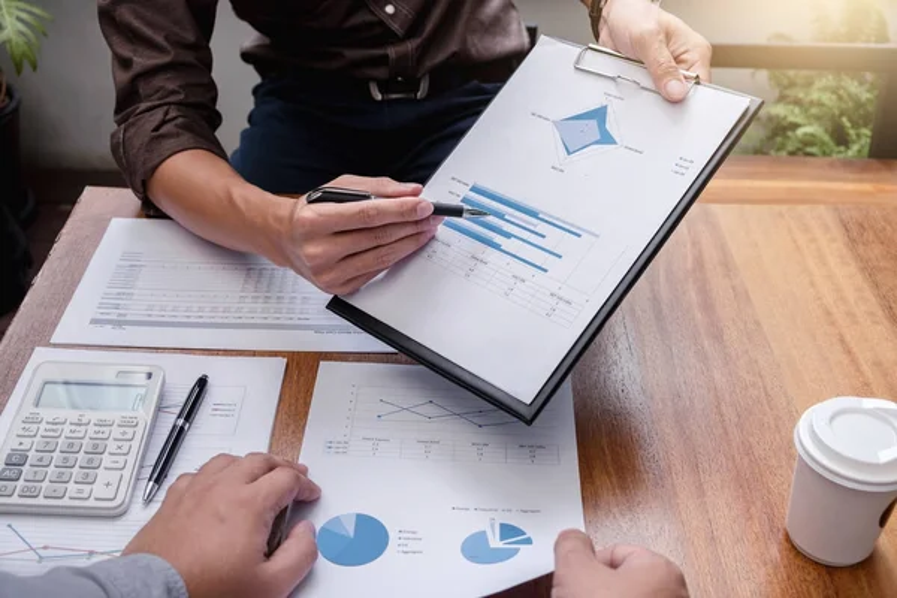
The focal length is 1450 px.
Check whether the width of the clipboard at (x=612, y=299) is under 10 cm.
Nope
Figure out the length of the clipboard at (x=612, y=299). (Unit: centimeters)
Best guess, 31.1 cm.
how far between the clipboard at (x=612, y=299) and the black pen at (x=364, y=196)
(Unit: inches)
8.4 in
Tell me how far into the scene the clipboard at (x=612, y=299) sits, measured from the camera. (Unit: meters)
Roughly 1.080 m from the viewpoint.
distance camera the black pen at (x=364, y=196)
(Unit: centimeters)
Its depth is about 113.7 cm.
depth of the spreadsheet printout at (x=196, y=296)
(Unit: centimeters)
122.0 cm.
